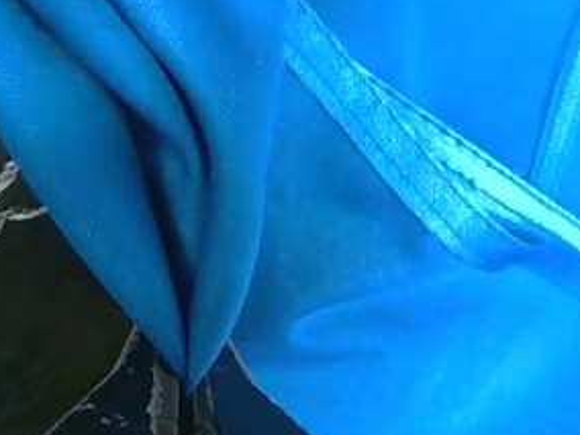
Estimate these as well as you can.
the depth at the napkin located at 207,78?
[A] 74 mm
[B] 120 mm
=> B
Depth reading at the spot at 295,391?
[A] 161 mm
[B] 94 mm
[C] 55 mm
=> A
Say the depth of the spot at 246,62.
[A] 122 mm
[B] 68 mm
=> A
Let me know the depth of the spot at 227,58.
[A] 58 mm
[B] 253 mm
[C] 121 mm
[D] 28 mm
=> C
